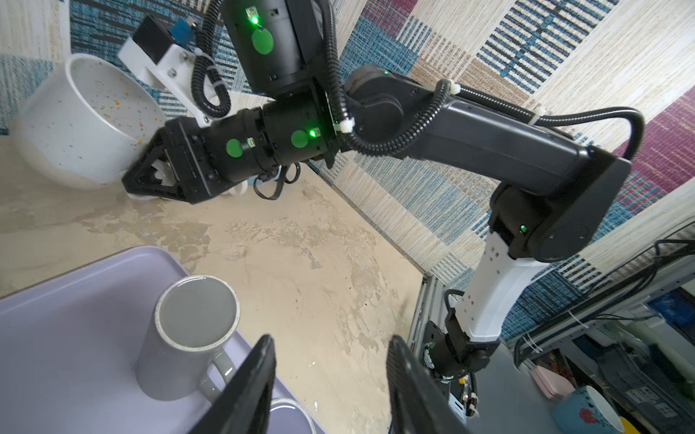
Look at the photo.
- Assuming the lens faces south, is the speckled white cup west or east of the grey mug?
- East
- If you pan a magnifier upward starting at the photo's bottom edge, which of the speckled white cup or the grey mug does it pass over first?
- The grey mug
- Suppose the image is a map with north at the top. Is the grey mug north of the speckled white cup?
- No
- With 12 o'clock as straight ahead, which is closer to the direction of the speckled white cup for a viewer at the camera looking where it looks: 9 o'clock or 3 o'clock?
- 9 o'clock
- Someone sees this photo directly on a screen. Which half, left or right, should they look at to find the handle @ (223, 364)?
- Left
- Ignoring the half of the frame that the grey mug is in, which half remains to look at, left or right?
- Right
